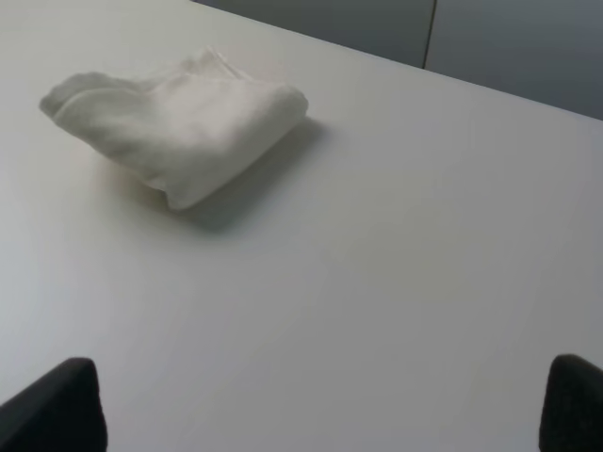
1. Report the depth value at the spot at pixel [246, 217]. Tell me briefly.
Estimated at 0.491 m.
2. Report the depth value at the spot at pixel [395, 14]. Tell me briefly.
Estimated at 0.744 m.
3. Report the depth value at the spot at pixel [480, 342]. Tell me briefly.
Estimated at 0.415 m.
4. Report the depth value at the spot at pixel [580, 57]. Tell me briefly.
Estimated at 0.667 m.
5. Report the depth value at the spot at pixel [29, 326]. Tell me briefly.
Estimated at 0.420 m.
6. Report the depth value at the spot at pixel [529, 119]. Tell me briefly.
Estimated at 0.584 m.
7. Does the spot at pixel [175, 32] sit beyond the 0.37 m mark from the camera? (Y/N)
Y.
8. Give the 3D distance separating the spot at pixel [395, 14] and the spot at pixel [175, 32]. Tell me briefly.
0.279 m or so.
